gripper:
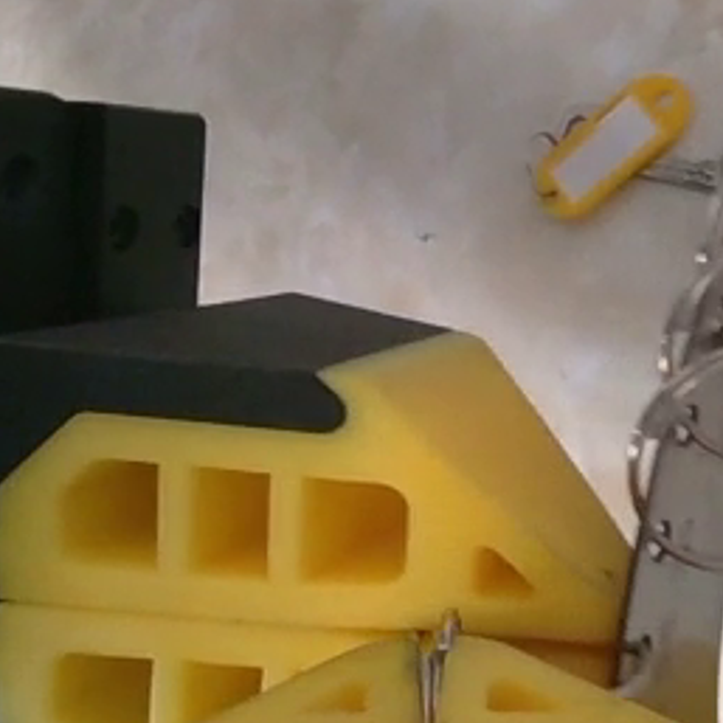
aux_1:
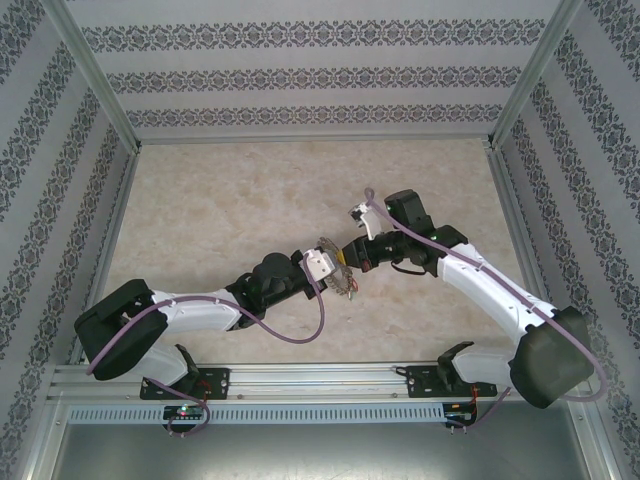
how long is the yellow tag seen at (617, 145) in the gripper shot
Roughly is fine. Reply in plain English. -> Maybe 48 mm.
